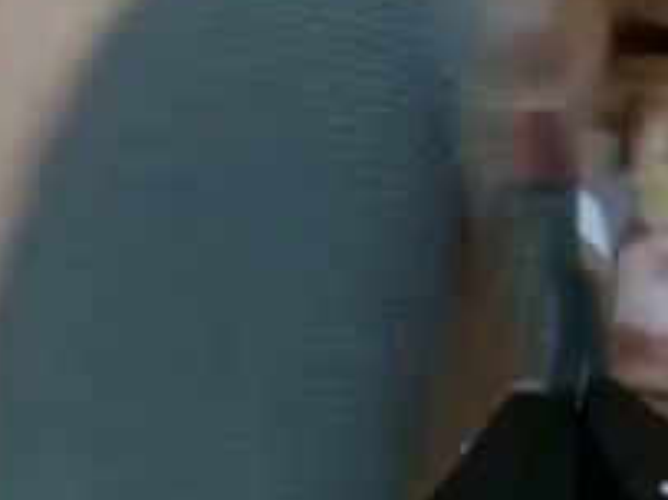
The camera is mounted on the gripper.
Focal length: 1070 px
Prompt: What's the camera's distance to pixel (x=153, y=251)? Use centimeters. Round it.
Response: 22 cm

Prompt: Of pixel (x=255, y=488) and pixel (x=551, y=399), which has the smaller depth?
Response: Pixel (x=551, y=399)

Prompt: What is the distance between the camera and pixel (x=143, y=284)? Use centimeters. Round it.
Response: 22 cm

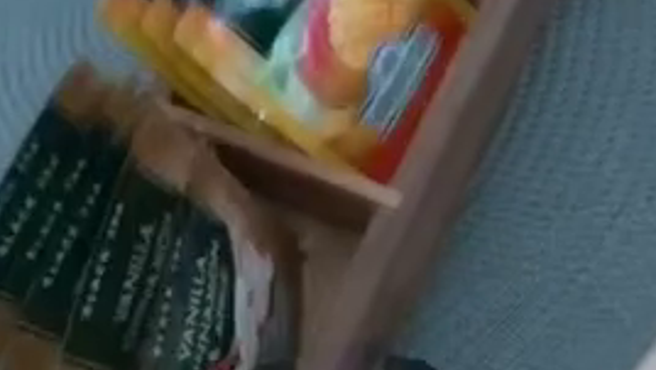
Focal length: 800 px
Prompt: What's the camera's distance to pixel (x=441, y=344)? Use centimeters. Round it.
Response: 22 cm

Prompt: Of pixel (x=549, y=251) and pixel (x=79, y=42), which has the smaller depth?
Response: Pixel (x=549, y=251)

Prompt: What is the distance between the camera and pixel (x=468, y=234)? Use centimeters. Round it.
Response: 23 cm

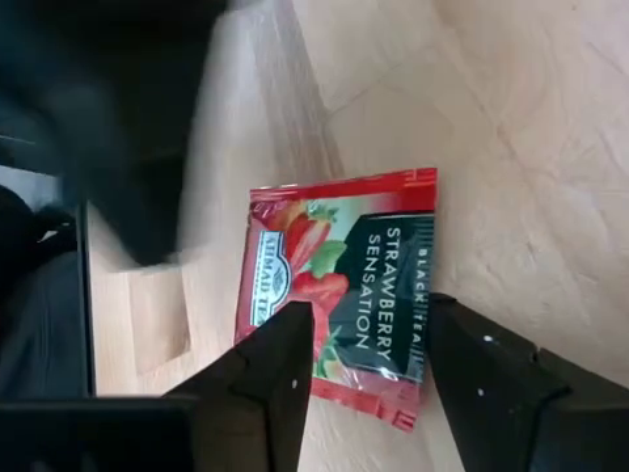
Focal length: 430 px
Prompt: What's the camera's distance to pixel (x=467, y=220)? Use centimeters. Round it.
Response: 10 cm

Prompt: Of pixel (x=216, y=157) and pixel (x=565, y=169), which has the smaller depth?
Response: Pixel (x=565, y=169)

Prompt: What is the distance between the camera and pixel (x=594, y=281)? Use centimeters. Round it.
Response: 8 cm

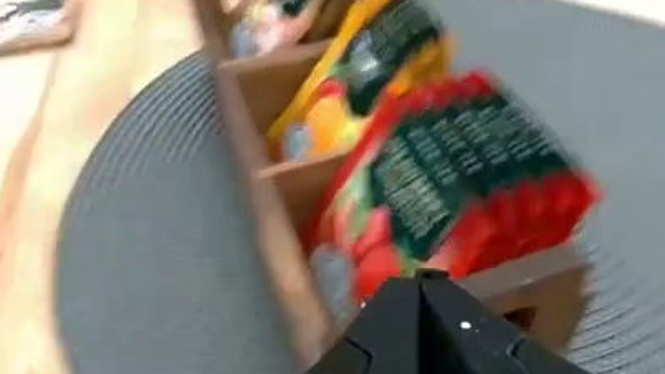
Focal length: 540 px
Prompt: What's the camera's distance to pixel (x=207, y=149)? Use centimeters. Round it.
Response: 28 cm

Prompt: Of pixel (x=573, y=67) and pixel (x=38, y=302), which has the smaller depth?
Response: Pixel (x=38, y=302)

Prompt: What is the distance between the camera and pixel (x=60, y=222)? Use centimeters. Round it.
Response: 25 cm

